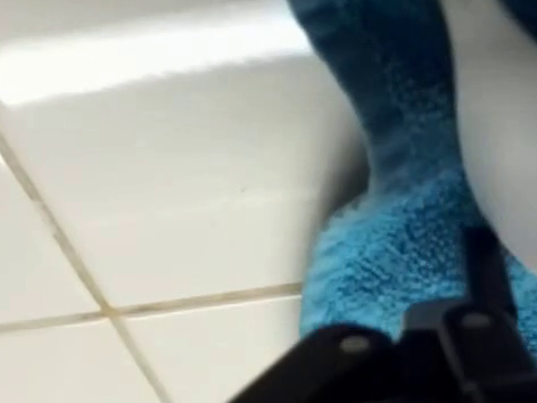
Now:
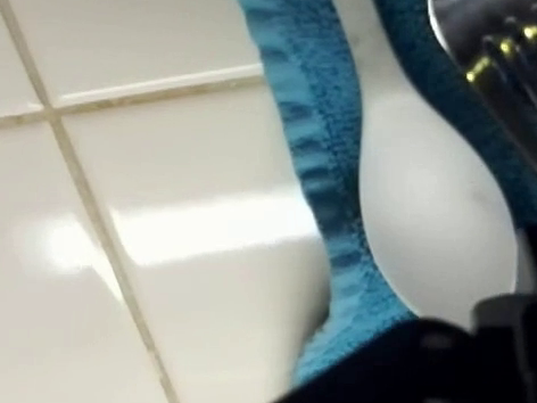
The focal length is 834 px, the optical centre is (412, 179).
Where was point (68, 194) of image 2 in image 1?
out of view
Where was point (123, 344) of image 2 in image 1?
out of view
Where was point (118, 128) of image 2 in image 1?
out of view
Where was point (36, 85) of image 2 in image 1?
out of view
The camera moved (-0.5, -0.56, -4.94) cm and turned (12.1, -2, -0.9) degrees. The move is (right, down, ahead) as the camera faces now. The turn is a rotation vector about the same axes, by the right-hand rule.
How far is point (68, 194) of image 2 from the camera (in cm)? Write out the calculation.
In image 1: out of view, so can't triangulate
Depth: about 20.6 cm
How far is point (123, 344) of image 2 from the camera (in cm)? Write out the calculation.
In image 1: out of view, so can't triangulate
Depth: about 22.8 cm
